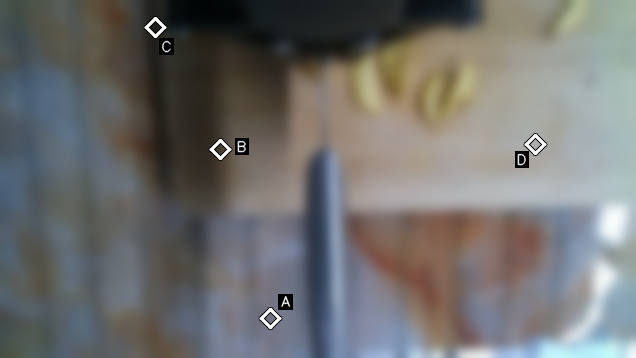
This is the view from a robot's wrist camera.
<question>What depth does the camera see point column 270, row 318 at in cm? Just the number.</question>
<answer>35.8</answer>
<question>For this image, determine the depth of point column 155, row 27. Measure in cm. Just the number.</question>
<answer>32.1</answer>
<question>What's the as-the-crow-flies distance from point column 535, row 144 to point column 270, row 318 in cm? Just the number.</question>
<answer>23.7</answer>
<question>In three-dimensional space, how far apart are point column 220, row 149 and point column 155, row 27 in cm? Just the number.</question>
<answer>9.9</answer>
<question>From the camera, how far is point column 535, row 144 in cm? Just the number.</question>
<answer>32.0</answer>
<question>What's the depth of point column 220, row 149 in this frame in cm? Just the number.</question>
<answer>31.8</answer>
